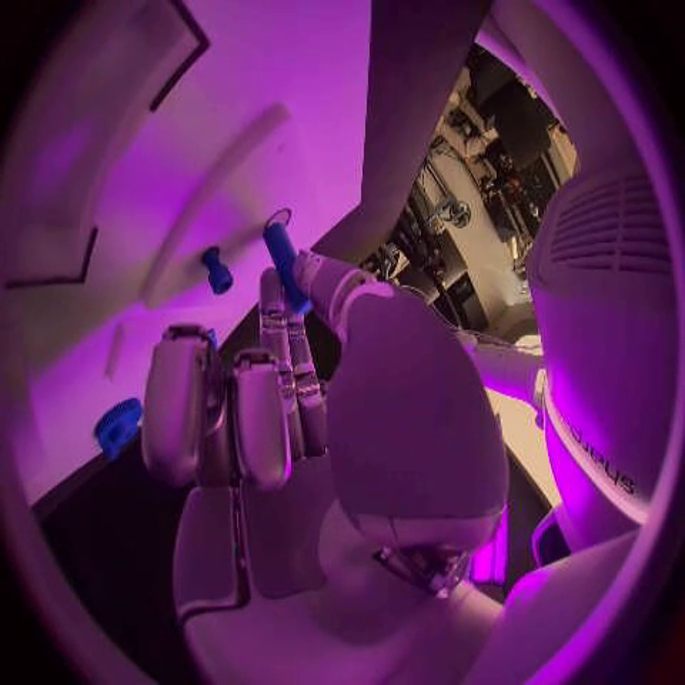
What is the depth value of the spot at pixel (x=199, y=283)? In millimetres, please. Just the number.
106

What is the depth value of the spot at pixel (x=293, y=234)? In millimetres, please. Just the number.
160

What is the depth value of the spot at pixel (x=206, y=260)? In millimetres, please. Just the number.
92

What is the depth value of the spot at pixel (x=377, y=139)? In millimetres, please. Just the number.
123

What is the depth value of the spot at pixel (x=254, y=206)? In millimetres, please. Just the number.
94

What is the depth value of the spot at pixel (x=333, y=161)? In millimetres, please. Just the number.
116

